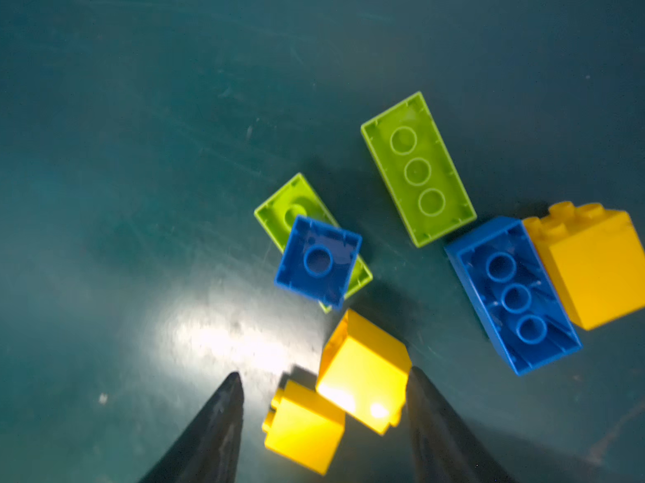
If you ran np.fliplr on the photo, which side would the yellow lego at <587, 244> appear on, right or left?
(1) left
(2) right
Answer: 1
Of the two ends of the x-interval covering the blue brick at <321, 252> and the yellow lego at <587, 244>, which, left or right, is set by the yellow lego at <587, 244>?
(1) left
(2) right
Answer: 2
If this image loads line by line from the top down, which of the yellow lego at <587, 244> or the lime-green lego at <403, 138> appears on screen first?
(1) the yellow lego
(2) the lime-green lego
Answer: 2
